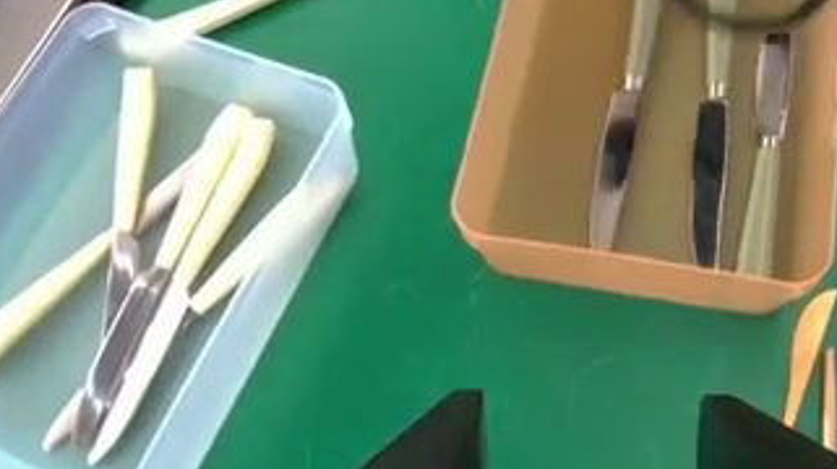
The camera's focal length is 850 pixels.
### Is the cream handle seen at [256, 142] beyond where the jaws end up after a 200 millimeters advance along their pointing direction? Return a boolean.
True

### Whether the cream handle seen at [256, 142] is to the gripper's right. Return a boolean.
False

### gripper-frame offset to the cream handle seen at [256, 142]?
Left: 167 millimeters; down: 38 millimeters; forward: 408 millimeters

